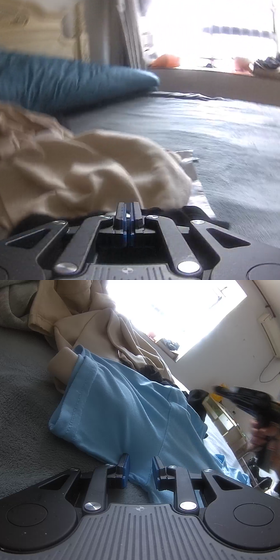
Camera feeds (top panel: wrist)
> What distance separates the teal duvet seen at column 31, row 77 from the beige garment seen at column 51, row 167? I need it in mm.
570 millimetres
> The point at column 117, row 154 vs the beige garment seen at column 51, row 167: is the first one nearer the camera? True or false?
false
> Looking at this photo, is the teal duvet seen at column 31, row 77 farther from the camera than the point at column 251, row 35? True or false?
false
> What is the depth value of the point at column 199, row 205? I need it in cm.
30.4 centimetres
